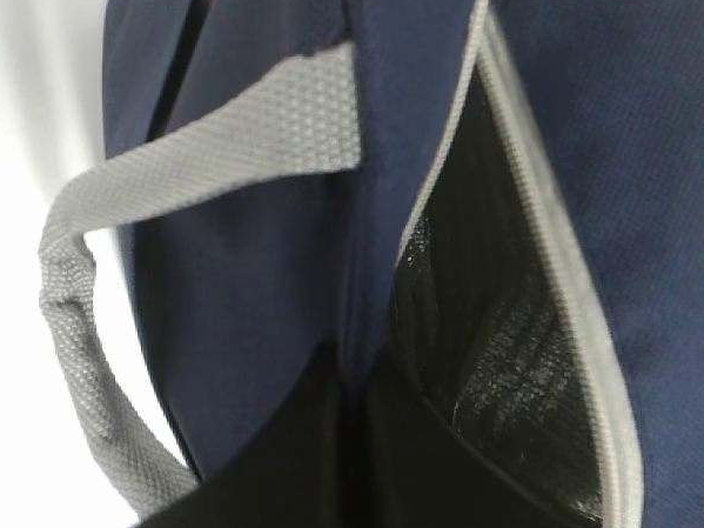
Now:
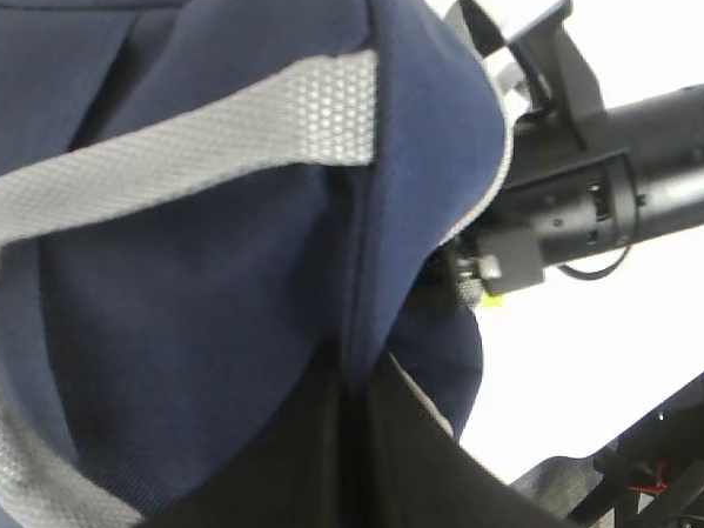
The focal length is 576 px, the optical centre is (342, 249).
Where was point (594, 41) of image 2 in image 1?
out of view
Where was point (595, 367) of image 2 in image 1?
out of view
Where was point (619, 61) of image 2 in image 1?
out of view
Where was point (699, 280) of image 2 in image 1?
out of view
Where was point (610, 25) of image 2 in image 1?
out of view
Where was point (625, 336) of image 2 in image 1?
out of view
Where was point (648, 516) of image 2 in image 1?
out of view
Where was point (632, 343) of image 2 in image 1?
out of view
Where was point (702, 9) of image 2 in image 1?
out of view
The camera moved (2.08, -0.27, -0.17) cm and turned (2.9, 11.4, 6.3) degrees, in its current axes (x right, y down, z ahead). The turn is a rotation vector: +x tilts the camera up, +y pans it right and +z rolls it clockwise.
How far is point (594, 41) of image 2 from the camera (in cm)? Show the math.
In image 1: out of view, so can't triangulate
Depth by eye ≈ 43.4 cm
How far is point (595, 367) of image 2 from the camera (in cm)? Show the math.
In image 1: out of view, so can't triangulate
Depth by eye ≈ 46.3 cm
